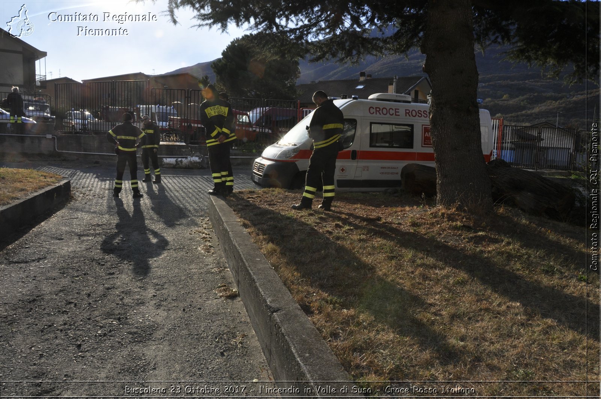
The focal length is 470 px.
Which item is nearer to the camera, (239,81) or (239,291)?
(239,291)

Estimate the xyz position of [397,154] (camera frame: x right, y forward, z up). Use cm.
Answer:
(231, 1102, 106)

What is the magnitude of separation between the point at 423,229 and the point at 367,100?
223 inches

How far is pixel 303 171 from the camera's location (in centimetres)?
1017

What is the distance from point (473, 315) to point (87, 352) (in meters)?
2.75

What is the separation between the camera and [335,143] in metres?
7.40

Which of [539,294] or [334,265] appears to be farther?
[334,265]

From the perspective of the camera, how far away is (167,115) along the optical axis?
1967 cm

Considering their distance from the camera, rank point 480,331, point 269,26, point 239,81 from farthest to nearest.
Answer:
point 239,81, point 269,26, point 480,331

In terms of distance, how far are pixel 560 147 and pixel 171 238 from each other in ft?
70.1

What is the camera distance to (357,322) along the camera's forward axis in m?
3.17

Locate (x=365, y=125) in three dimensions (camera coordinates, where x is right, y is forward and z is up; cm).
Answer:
(147, 1052, 166)

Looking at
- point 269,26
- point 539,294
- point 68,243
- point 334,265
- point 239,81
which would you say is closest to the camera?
point 539,294

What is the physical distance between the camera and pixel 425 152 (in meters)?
11.4

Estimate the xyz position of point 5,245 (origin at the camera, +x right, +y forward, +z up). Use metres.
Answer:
(-3.68, 5.80, -0.58)

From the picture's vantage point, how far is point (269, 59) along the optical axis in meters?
8.82

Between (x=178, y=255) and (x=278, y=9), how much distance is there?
395cm

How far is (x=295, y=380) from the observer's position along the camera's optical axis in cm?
264

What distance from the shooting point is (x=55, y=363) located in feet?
10.3

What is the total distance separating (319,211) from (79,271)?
347 centimetres

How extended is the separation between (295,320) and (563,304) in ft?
6.85

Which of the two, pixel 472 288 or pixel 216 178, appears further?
pixel 216 178

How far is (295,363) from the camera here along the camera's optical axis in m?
2.66
